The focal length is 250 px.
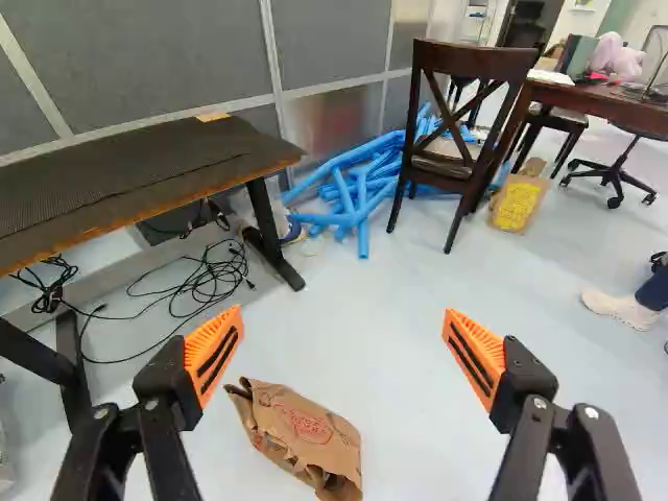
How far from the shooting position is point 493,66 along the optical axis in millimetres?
769

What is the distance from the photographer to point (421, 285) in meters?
1.255

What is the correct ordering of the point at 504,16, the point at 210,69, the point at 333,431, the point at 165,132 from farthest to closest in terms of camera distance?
the point at 504,16, the point at 210,69, the point at 165,132, the point at 333,431

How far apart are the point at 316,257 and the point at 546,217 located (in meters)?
1.577

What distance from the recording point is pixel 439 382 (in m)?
0.933

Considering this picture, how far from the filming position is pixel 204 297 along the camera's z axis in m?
1.194

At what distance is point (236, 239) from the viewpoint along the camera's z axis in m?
1.485

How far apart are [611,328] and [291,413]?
141.7cm

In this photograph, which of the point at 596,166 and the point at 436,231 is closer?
the point at 436,231

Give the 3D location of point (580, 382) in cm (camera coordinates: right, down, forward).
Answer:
(90.8, 46.9, 93.5)

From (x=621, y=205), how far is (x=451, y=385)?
2111 millimetres

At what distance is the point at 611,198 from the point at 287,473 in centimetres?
260.2

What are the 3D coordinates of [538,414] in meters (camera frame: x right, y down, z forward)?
(0.079, 0.063, 0.100)

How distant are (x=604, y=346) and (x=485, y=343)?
1412 mm

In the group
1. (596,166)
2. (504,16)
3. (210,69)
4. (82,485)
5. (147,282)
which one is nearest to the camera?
(82,485)

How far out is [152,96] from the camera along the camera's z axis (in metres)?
0.970

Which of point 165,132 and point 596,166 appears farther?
point 596,166

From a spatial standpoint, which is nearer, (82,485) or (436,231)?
(82,485)

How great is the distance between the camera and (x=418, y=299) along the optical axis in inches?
47.08

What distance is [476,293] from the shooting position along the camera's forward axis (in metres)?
1.221

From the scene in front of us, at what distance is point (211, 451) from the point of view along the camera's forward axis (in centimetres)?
78.2

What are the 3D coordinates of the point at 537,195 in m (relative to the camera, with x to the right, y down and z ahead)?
(1.080, -0.365, 1.389)

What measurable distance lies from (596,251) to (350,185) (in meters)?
1.552
